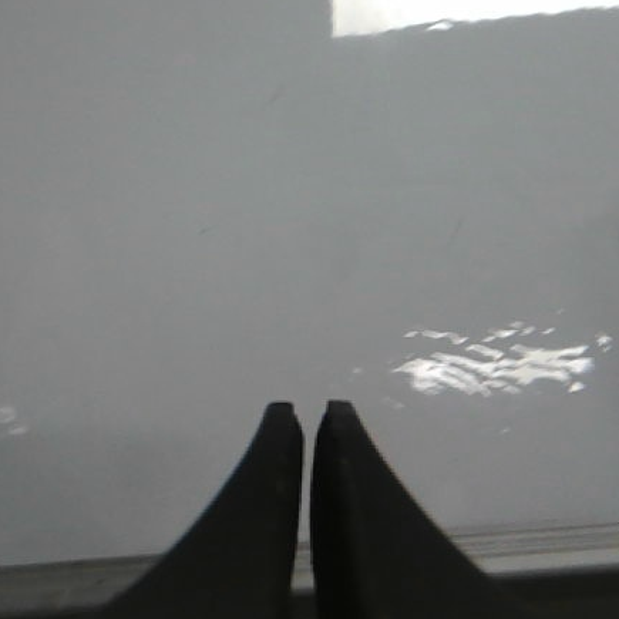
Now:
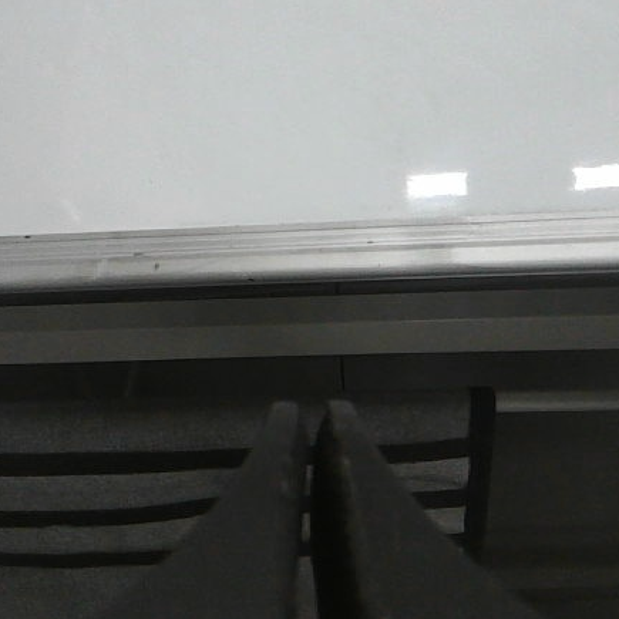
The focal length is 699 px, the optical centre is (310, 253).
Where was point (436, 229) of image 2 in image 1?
hidden
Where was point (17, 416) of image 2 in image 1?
out of view
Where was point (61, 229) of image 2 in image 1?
[29, 559]
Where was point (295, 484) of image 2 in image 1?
on the gripper
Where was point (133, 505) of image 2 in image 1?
out of view
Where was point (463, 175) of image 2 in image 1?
hidden
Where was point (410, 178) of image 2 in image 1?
hidden
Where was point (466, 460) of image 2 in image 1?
out of view
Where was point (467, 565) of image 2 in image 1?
on the gripper
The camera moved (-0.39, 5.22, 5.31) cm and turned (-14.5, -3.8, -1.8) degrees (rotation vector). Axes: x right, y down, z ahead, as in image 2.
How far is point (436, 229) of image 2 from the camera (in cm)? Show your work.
In image 1: hidden, so can't triangulate
Depth by eye ~ 24.7 cm
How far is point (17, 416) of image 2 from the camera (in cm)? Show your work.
In image 1: out of view, so can't triangulate
Depth by eye ~ 35.1 cm
